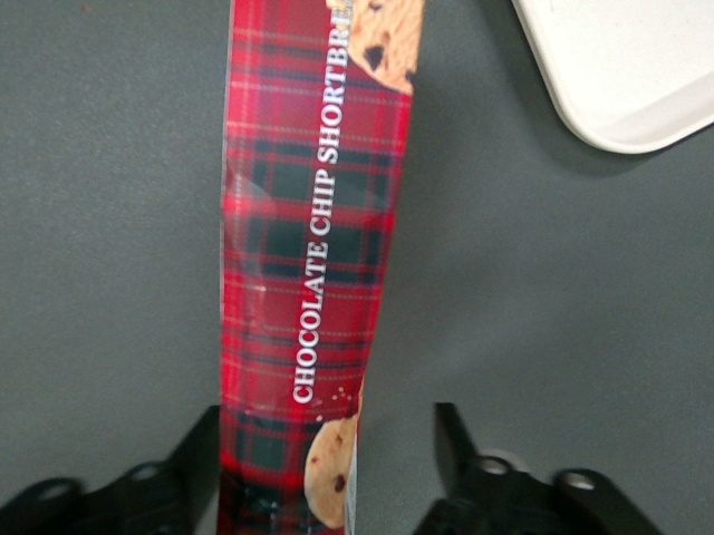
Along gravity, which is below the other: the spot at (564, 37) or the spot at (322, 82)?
The spot at (564, 37)
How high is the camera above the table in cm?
18 cm
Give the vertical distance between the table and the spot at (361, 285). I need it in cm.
8 cm
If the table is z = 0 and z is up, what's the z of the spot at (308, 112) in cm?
8 cm
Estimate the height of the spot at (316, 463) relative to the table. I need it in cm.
8 cm
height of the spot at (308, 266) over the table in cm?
8 cm
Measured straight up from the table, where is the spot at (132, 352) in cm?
0 cm
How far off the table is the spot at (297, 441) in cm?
8 cm
